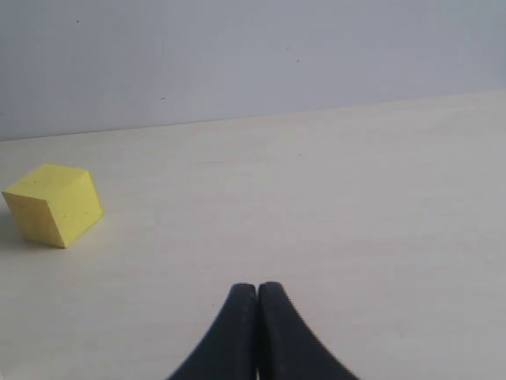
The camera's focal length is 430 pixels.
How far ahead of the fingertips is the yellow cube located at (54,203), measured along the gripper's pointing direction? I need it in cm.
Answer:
29.4 cm
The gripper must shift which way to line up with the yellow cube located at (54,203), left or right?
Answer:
left
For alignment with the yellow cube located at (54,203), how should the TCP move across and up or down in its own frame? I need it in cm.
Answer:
left: 18.9 cm, down: 8.2 cm
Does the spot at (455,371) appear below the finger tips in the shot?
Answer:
yes
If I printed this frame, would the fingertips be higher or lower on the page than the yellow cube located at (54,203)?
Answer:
lower
